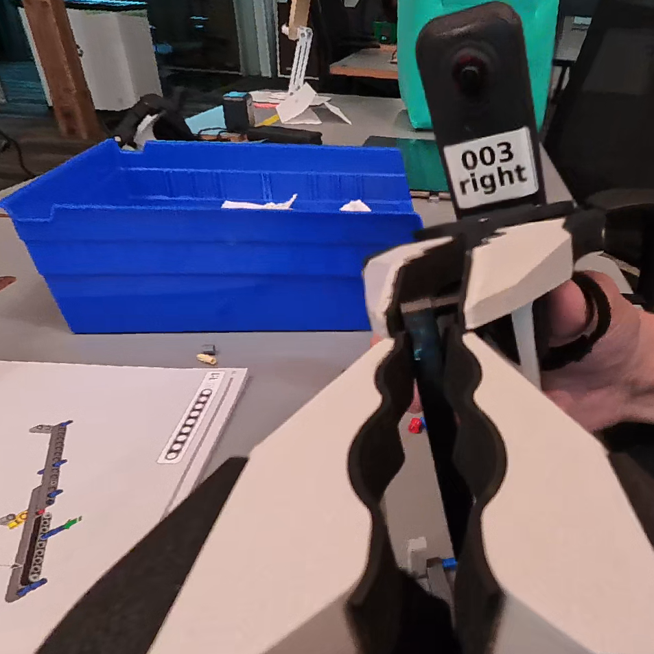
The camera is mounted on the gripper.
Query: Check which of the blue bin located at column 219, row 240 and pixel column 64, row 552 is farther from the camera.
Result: blue bin located at column 219, row 240
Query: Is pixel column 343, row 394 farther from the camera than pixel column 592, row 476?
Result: Yes.
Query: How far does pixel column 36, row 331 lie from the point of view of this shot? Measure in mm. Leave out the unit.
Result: 489
